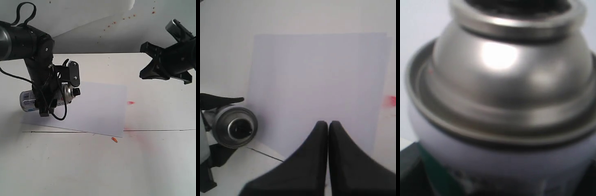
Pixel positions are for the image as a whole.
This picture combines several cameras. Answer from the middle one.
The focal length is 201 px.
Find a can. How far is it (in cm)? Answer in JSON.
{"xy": [218, 122], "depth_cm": 29.2}
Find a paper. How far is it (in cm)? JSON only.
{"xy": [316, 77], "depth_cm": 30.7}
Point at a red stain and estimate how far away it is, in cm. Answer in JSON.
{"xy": [393, 101], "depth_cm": 23.3}
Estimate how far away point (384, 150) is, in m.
0.24
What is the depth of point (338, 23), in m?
0.29
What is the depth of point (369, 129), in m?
0.25
